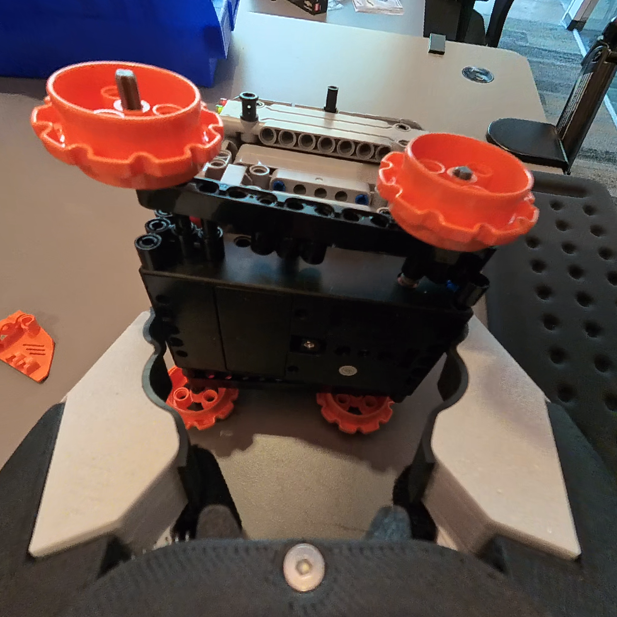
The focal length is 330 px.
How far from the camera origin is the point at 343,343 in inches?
4.75

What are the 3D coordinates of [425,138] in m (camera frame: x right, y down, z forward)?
(0.030, -0.043, 0.090)

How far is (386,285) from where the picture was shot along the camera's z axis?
0.107 metres

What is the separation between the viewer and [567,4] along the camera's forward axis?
3.424m

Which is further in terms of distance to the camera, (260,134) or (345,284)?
(260,134)

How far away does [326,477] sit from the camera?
15.7 cm

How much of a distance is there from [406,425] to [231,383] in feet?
0.312

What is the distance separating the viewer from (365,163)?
0.134 meters

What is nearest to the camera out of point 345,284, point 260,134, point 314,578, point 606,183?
point 314,578

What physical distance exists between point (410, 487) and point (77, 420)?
0.267 ft

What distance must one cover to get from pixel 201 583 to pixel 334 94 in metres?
0.164

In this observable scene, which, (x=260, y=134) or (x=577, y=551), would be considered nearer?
(x=577, y=551)

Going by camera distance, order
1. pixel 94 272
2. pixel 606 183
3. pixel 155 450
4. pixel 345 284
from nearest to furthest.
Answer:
pixel 155 450, pixel 345 284, pixel 94 272, pixel 606 183

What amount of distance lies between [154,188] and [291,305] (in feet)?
0.160

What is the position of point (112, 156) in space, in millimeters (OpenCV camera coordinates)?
(-42, -32, 74)

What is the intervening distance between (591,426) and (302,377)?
0.145m

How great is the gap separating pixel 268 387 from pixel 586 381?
166 millimetres

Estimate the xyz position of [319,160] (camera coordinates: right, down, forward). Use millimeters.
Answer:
(4, -56, 134)

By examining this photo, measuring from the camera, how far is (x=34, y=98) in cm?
32.0

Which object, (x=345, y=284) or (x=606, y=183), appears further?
(x=606, y=183)

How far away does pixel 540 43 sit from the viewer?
2.959 meters

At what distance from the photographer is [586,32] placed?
3076 mm

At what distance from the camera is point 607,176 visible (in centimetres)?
207.0
